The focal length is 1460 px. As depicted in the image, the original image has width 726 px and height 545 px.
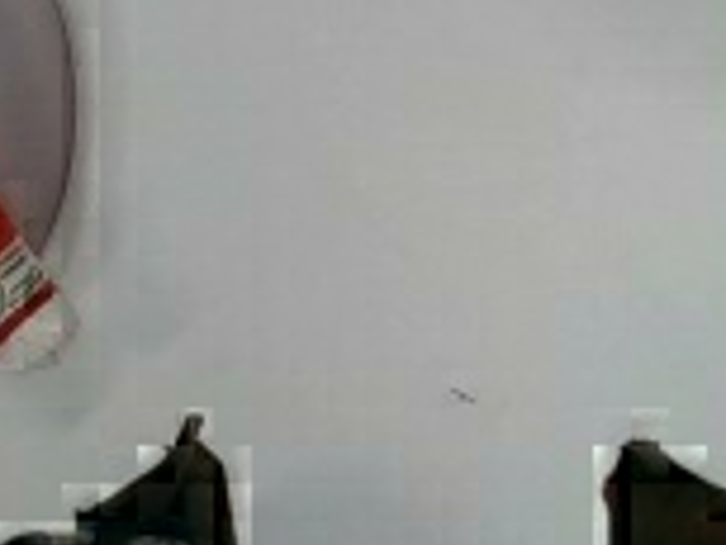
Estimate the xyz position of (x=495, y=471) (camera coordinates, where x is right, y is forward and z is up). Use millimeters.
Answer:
(49, 564, -74)

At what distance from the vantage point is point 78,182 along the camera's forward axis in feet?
1.752

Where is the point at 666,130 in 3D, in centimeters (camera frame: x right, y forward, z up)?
(11.3, 57.8, 5.4)

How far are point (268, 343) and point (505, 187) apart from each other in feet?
0.351

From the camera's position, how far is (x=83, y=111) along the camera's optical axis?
1.743 ft

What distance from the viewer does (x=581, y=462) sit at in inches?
22.39

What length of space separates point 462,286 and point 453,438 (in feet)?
0.187

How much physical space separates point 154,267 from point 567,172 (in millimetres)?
160

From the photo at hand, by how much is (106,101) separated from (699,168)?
22.6 centimetres

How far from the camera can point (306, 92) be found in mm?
550

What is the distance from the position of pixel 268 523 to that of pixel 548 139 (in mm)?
179

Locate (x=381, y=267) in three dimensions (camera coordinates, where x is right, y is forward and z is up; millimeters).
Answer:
(7, 556, 2)

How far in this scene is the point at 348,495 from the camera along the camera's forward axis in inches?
21.83

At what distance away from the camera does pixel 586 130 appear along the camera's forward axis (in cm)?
57.1

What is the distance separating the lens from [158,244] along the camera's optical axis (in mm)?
540

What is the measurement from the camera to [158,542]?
0.423ft

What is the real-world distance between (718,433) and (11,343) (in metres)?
0.268

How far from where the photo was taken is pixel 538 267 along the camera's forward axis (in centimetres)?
56.6
